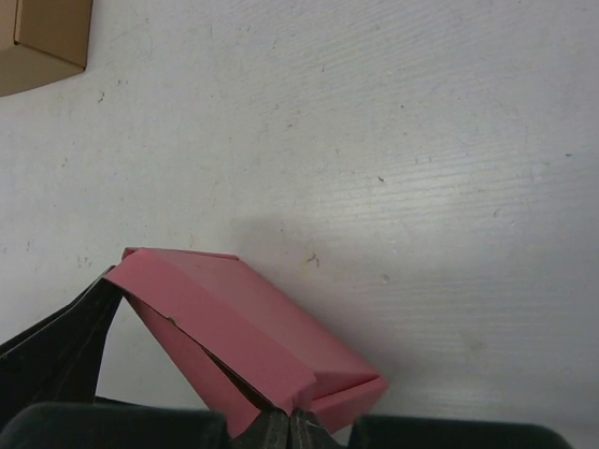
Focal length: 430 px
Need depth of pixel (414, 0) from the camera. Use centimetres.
21.9 centimetres
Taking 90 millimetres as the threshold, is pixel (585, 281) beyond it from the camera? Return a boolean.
true
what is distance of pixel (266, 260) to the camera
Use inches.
10.5 inches
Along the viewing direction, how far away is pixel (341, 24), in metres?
0.242 metres
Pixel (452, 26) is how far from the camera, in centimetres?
20.8 centimetres
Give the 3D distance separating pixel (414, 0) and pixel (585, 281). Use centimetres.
15.8 centimetres
